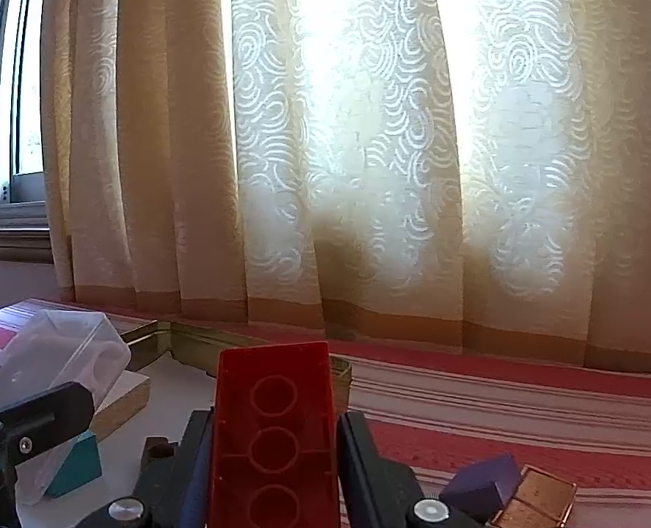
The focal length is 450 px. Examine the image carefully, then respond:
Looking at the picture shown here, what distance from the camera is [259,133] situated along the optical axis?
0.461 meters

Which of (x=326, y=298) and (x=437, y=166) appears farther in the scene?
(x=326, y=298)

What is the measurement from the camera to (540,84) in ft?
1.287

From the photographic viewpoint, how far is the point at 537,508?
8.24 inches

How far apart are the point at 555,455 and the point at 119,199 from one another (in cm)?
55.5

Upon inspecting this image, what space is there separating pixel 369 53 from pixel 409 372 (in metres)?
0.332

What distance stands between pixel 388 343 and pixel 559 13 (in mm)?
413

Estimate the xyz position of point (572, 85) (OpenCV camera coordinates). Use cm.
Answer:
(25.1, -18.3, 38.1)

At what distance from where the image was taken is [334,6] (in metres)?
0.454

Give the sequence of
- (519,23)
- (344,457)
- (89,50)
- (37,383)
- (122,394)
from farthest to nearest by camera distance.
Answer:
(89,50)
(519,23)
(122,394)
(37,383)
(344,457)

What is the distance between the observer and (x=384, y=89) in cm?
43.7

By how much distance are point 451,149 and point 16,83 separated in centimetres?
90.0

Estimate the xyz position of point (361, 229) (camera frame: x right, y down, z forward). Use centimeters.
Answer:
(4.0, -3.8, 49.4)

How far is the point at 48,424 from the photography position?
0.111m

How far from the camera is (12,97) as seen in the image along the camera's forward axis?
75.7cm

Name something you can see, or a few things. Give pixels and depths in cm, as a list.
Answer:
- red brick (272, 463): 10.2 cm

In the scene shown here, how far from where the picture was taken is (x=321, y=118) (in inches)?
20.14

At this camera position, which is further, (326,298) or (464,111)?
(326,298)
